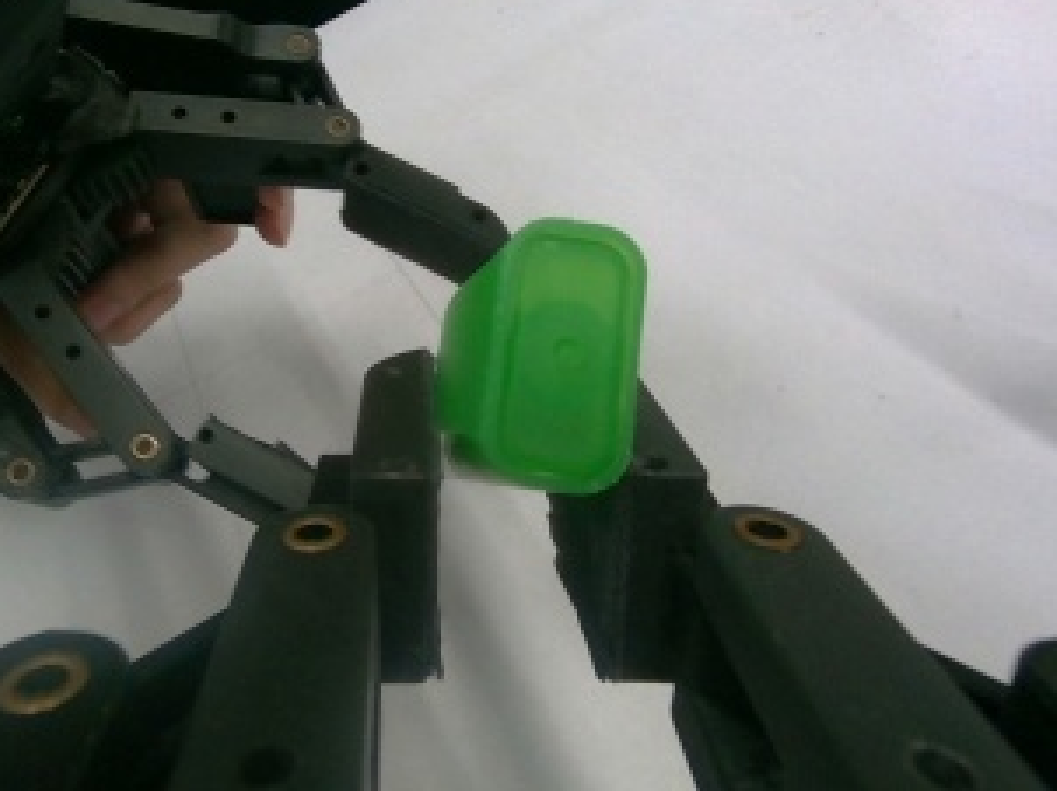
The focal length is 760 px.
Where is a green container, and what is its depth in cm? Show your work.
Location: (544, 327)
Edge pixels: (530, 486), (549, 221)
Apparent size = sqrt((549 - 530)^2 + (486 - 221)^2) = 266 px
Actual size ≈ 2.7 cm
Depth = focal length * actual size / apparent size = 760 * 2.7 / 266 = 7.7 cm
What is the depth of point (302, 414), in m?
0.268
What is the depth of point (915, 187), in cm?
24.8
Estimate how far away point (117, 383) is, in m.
0.144
